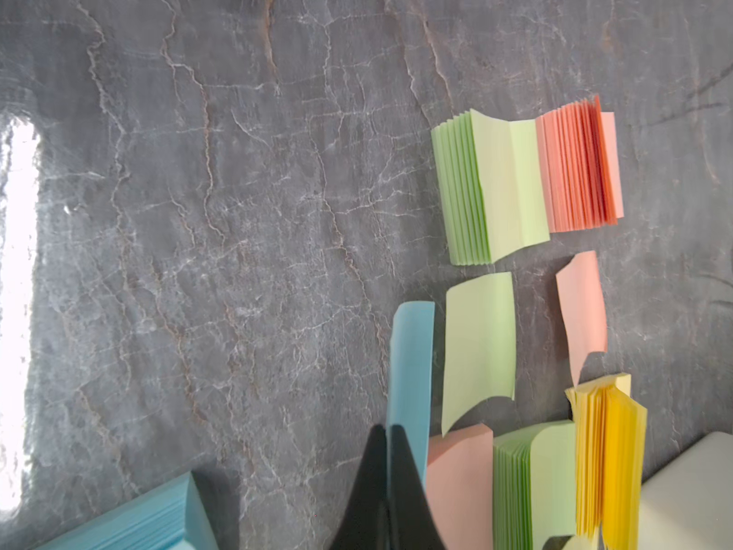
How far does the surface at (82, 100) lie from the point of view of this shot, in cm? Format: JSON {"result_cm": 12.8}
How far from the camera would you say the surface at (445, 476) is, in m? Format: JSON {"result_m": 0.185}
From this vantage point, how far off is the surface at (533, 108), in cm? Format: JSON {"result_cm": 22.1}
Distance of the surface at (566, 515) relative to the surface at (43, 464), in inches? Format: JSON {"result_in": 12.3}
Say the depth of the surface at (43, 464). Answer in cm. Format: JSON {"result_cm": 12.8}
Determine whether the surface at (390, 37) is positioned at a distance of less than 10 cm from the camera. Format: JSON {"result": false}
